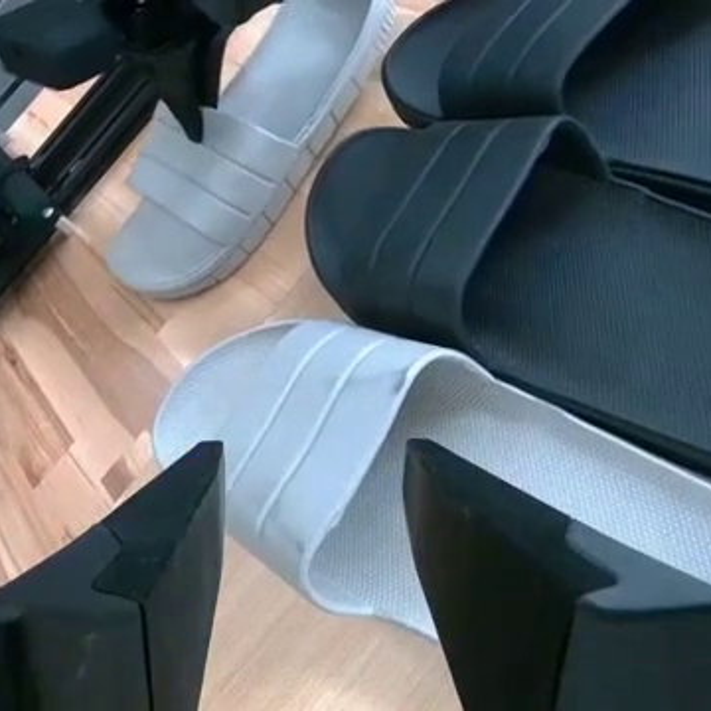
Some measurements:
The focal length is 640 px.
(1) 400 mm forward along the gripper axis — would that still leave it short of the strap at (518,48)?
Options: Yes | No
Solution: No
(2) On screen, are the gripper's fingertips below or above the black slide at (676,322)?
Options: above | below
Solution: below
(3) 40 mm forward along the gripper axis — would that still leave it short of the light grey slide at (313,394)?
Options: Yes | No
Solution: Yes
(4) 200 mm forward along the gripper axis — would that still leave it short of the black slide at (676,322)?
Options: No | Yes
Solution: No
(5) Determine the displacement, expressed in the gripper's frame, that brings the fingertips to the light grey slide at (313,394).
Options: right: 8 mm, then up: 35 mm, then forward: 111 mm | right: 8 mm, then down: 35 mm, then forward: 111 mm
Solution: right: 8 mm, then down: 35 mm, then forward: 111 mm
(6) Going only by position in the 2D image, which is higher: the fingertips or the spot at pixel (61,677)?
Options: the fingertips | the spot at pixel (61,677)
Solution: the fingertips
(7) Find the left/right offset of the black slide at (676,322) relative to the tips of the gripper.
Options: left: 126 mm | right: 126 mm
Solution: right: 126 mm
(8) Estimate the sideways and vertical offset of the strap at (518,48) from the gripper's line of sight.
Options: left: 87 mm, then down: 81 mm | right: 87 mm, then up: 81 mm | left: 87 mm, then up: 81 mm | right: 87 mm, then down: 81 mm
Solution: right: 87 mm, then up: 81 mm
